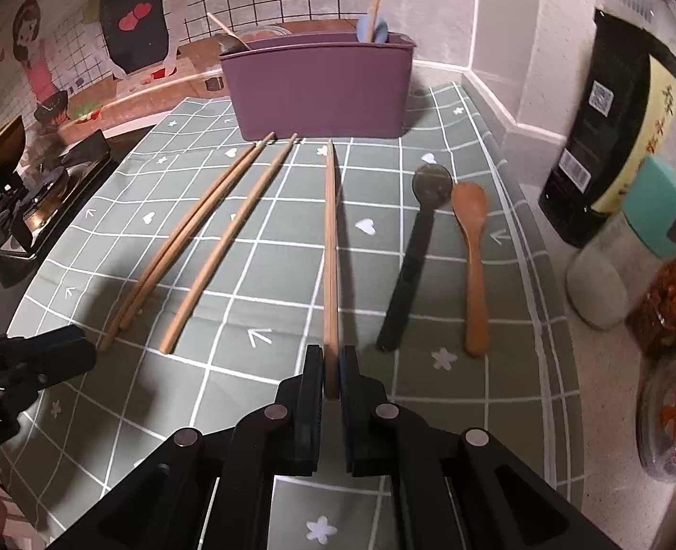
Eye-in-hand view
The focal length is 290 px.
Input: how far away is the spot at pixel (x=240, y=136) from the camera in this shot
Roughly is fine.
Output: About 302 millimetres.
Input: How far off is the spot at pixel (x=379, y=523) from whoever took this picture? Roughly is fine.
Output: About 97 millimetres.
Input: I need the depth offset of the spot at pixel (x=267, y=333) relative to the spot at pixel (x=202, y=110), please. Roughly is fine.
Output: About -211 millimetres.
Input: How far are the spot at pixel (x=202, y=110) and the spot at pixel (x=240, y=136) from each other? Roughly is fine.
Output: About 150 millimetres.
